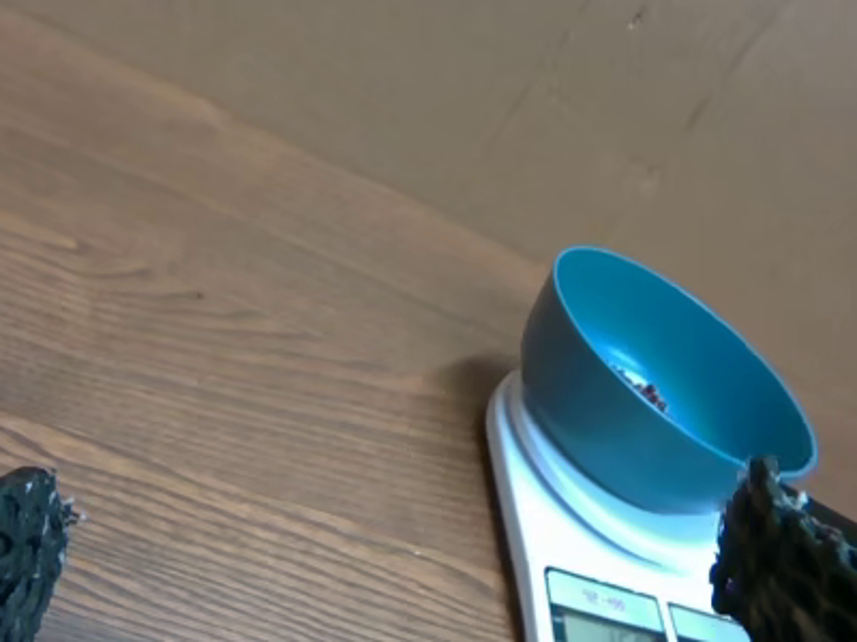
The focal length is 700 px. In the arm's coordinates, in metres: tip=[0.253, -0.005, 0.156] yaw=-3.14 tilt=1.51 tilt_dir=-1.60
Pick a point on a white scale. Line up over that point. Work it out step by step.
White scale: pixel (609, 559)
Going straight down, the gripper lands: below the image
Error right in the image ~ 0.193 m
Error up in the image ~ 0.157 m
Image right, in the arm's axes = (cos(yaw), sin(yaw)) = (cos(-3.14), sin(-3.14)) = (-1.000, -0.002)
Image up, in the arm's axes = (-sin(yaw), cos(yaw)) = (0.002, -1.000)
Move = error right * image right + error up * image up = 0.193 * (-1.000, -0.002) + 0.157 * (0.002, -1.000) = (-0.193, -0.157) m
New position = tip + move = (0.253, -0.005) + (-0.193, -0.157) = (0.060, -0.162) m
Distance to move = sqrt((-0.193)**2 + (-0.157)**2) = 0.249 m
Lined up before the move (within 0.02 m)? 0.249 >= 0.02, so no
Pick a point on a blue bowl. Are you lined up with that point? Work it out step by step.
Blue bowl: pixel (624, 334)
Going straight down, the gripper lands: below the image
Error right in the image ~ 0.218 m
Error up in the image ~ 0.309 m
Image right, in the arm's axes = (cos(yaw), sin(yaw)) = (cos(-3.14), sin(-3.14)) = (-1.000, -0.002)
Image up, in the arm's axes = (-sin(yaw), cos(yaw)) = (0.002, -1.000)
Move = error right * image right + error up * image up = 0.218 * (-1.000, -0.002) + 0.309 * (0.002, -1.000) = (-0.217, -0.309) m
New position = tip + move = (0.253, -0.005) + (-0.217, -0.309) = (0.036, -0.314) m
Distance to move = sqrt((-0.217)**2 + (-0.309)**2) = 0.378 m
Lined up (within 0.02 m)? 0.378 >= 0.02, so no
